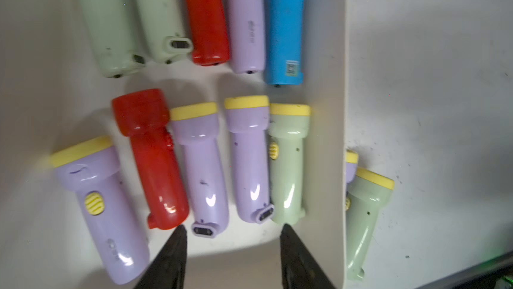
How far forward, along the gripper's axis, is the lilac flashlight @ (248, 109) from the tips of the jaws? (in centimeters) No need to be exact. Number only. -> 11
how should the end effector move to reach the red flashlight @ (139, 109), relative to itself
(in centimeters) No need to be exact. Number only. Positive means right and down and forward. -> (-8, -2, +9)
Does the direction the gripper faces take it within 3.9 cm of the lilac flashlight @ (248, 109)? Write 1 for yes and 0 for no. -> 1
